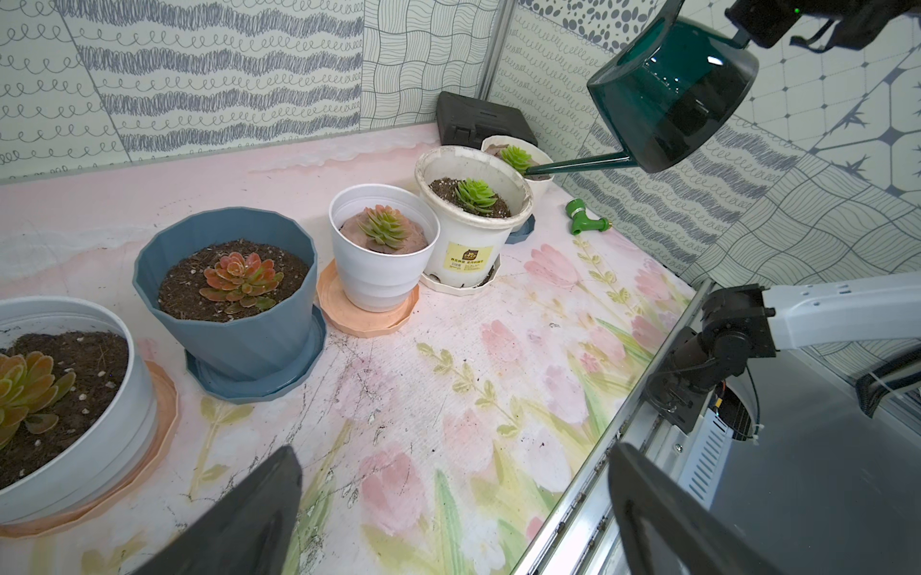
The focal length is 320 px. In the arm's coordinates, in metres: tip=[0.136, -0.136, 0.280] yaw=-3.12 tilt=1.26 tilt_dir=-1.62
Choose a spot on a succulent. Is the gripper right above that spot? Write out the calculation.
Succulent: at (241, 278)
Going straight down, the gripper lands at: (388, 567)
Error right in the picture ≈ -0.168 m
Error up in the picture ≈ 0.180 m
Picture right, in the arm's axes = (cos(yaw), sin(yaw)) = (cos(-3.12), sin(-3.12)) = (-1.000, -0.022)
Picture up, in the arm's axes = (-sin(yaw), cos(yaw)) = (0.022, -1.000)
Move = error right × picture right + error up × picture up = -0.168 × (-1.000, -0.022) + 0.180 × (0.022, -1.000) = (0.172, -0.176) m
Goal = tip + move = (0.136, -0.136) + (0.172, -0.176) = (0.308, -0.312) m
Distance to move = √(0.172² + (-0.176)²) = 0.246 m
Lined up (within 0.02 m)? 0.246 ≥ 0.02, so no
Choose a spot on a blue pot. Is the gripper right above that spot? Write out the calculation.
Blue pot: at (247, 348)
Going straight down, the gripper lands at: (388, 567)
Error right in the picture ≈ -0.146 m
Error up in the picture ≈ 0.127 m
Picture right, in the arm's axes = (cos(yaw), sin(yaw)) = (cos(-3.12), sin(-3.12)) = (-1.000, -0.022)
Picture up, in the arm's axes = (-sin(yaw), cos(yaw)) = (0.022, -1.000)
Move = error right × picture right + error up × picture up = -0.146 × (-1.000, -0.022) + 0.127 × (0.022, -1.000) = (0.149, -0.124) m
Goal = tip + move = (0.136, -0.136) + (0.149, -0.124) = (0.285, -0.260) m
Distance to move = √(0.149² + (-0.124)²) = 0.194 m
Lined up (within 0.02 m)? 0.194 ≥ 0.02, so no
